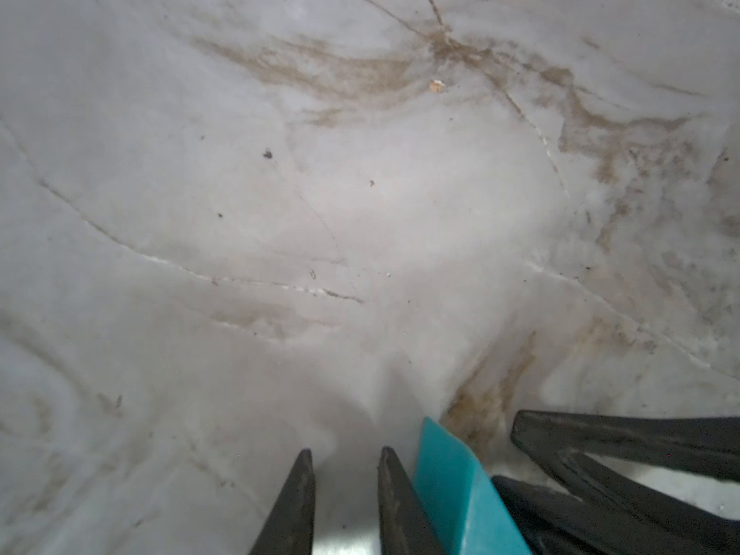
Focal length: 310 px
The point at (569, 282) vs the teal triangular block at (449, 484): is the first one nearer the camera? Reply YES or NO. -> NO.
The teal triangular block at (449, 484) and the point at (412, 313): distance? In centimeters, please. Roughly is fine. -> 5
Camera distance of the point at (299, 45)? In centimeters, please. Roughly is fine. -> 10
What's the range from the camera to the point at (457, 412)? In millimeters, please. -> 106
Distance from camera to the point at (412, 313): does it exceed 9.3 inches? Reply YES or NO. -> NO.
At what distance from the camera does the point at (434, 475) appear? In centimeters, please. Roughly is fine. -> 9
